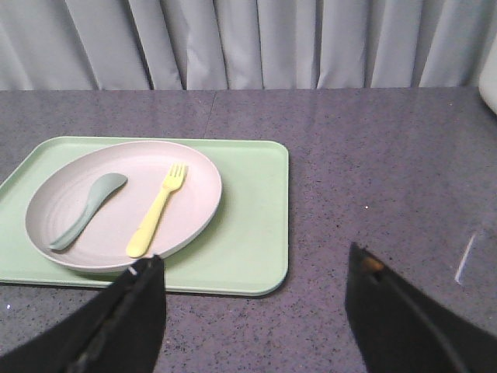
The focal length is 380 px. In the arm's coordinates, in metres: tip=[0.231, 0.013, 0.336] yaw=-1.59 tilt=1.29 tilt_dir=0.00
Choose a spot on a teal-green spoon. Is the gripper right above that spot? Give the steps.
Teal-green spoon: at (87, 208)
Going straight down, the gripper lands: below the image
Offset right in the image ≈ -0.211 m
Offset up in the image ≈ 0.276 m
Image right, in the arm's axes = (cos(yaw), sin(yaw)) = (cos(-1.59), sin(-1.59)) = (-0.019, -1.000)
Image up, in the arm's axes = (-sin(yaw), cos(yaw)) = (1.000, -0.019)
Move = offset right * image right + offset up * image up = -0.211 * (-0.019, -1.000) + 0.276 * (1.000, -0.019) = (0.280, 0.206) m
Goal = tip + move = (0.231, 0.013) + (0.280, 0.206) = (0.511, 0.219) m
Distance to move = sqrt(0.280^2 + 0.206^2) = 0.348 m
Lined up (within 0.02 m)? 0.348 >= 0.02, so no
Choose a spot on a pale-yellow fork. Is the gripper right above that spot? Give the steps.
Pale-yellow fork: at (158, 210)
Going straight down, the gripper lands: below the image
Offset right in the image ≈ -0.127 m
Offset up in the image ≈ 0.278 m
Image right, in the arm's axes = (cos(yaw), sin(yaw)) = (cos(-1.59), sin(-1.59)) = (-0.019, -1.000)
Image up, in the arm's axes = (-sin(yaw), cos(yaw)) = (1.000, -0.019)
Move = offset right * image right + offset up * image up = -0.127 * (-0.019, -1.000) + 0.278 * (1.000, -0.019) = (0.280, 0.122) m
Goal = tip + move = (0.231, 0.013) + (0.280, 0.122) = (0.511, 0.135) m
Distance to move = sqrt(0.280^2 + 0.122^2) = 0.305 m
Lined up (within 0.02 m)? 0.305 >= 0.02, so no
